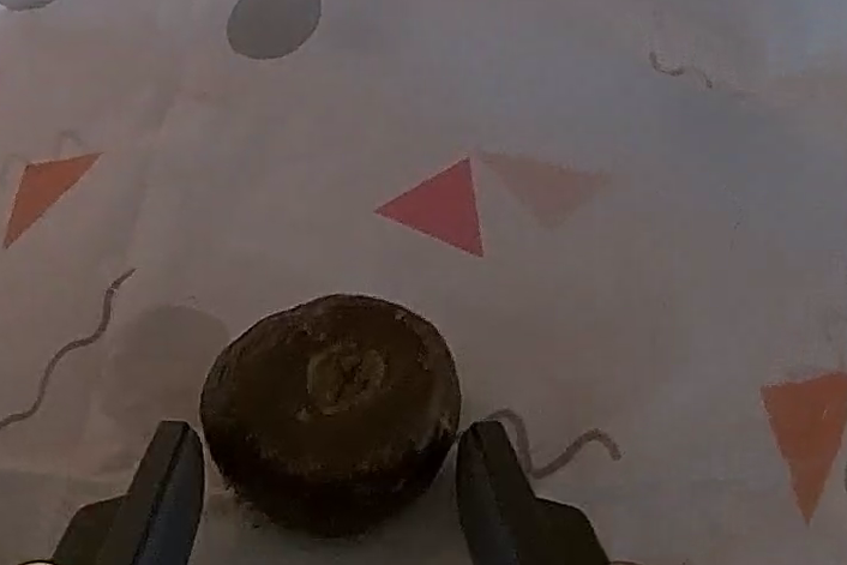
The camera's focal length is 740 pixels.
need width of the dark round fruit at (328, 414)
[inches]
1.7 inches.

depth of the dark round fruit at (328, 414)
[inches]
4.6 inches.

